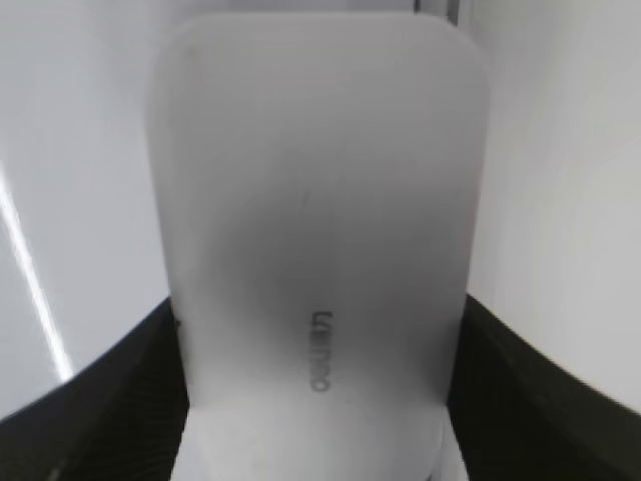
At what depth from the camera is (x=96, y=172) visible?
7.15 inches

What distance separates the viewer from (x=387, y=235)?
0.335ft

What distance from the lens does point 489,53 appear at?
17.4 centimetres

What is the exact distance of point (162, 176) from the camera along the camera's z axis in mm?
97

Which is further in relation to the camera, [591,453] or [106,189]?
[106,189]

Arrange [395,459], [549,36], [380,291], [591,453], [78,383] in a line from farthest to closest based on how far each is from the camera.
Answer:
1. [549,36]
2. [395,459]
3. [380,291]
4. [78,383]
5. [591,453]

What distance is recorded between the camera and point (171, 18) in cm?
16.2

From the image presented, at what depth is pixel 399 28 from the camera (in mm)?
88

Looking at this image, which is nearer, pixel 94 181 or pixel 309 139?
pixel 309 139

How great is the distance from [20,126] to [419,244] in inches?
5.87

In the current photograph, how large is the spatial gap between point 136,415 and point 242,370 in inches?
1.33

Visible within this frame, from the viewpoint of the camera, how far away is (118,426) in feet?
0.243

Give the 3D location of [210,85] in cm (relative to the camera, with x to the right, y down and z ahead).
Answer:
(-2.1, -2.5, 9.1)

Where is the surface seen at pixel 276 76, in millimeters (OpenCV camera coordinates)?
(-8, -27, 90)

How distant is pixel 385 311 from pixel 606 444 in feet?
0.171

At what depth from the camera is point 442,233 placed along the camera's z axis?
10.3 centimetres

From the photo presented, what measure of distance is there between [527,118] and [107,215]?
162 mm

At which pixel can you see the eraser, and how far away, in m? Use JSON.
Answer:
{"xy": [315, 251], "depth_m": 0.102}
